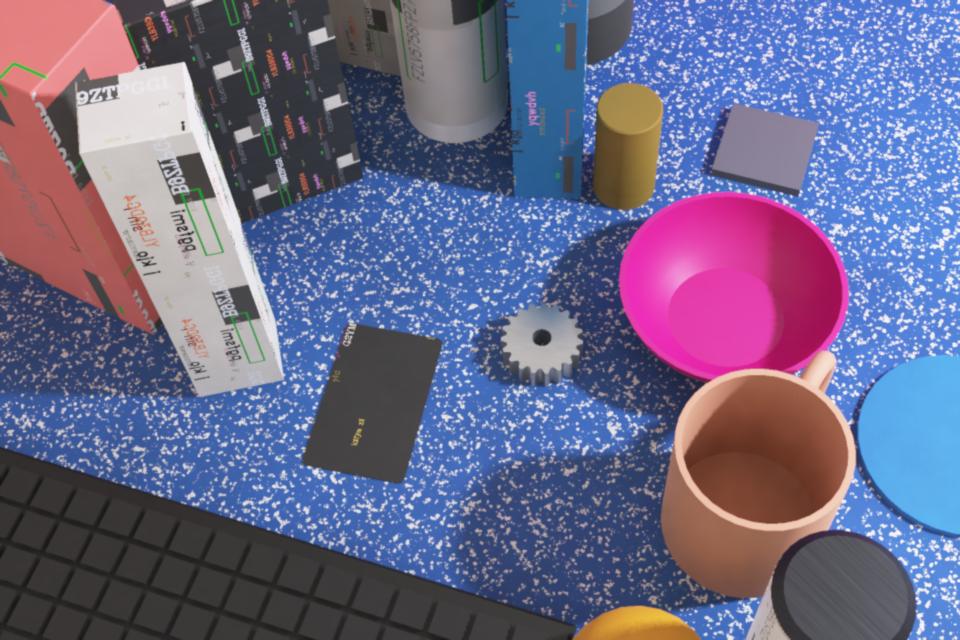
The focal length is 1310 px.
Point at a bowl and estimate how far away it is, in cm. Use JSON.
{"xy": [733, 286], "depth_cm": 70.7}
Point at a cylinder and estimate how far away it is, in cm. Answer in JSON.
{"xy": [626, 145], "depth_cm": 69.1}
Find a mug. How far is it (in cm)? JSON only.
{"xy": [754, 474], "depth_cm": 64.9}
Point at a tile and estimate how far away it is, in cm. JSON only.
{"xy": [765, 149], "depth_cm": 75.0}
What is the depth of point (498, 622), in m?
0.60
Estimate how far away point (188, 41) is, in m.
0.62
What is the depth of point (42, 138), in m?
0.57
